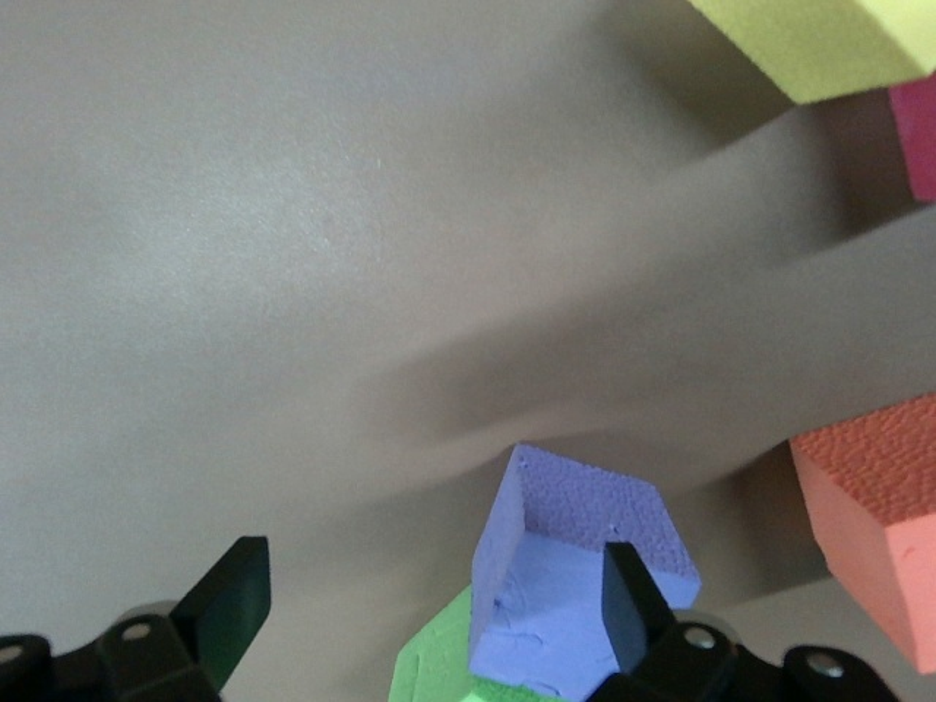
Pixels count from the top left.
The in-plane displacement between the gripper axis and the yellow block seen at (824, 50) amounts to 10.4 centimetres to the right and 14.5 centimetres up.
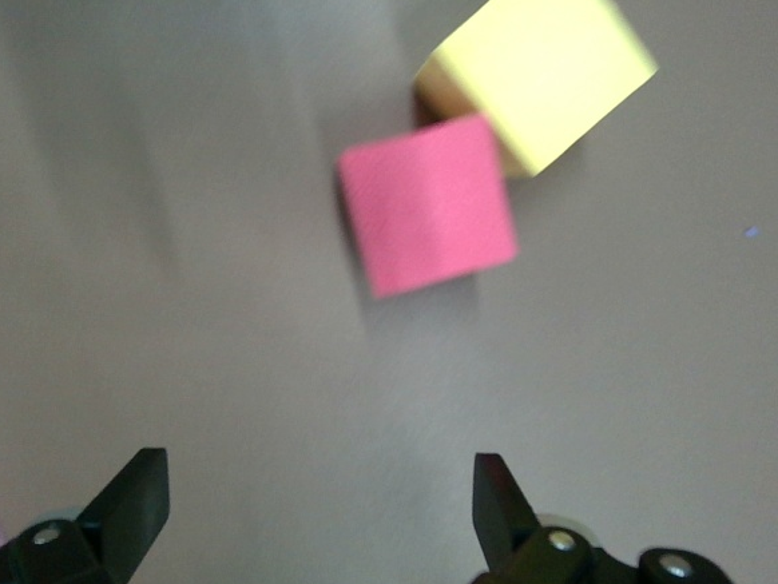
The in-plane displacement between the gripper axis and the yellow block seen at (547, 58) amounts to 8.4 centimetres to the right and 14.5 centimetres up.
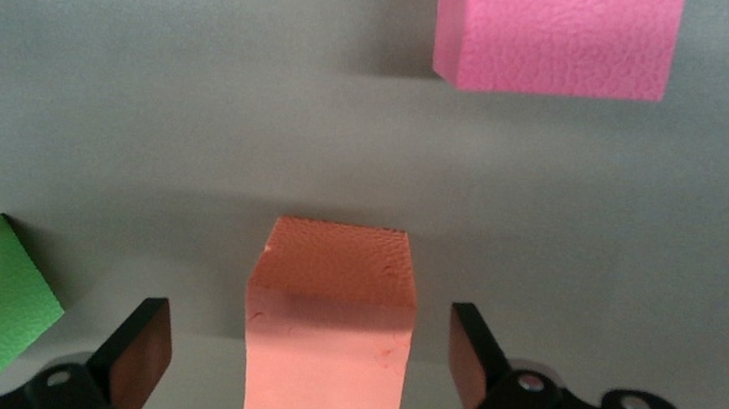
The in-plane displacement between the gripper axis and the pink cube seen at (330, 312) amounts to 0.7 centimetres to the right and 0.5 centimetres up.
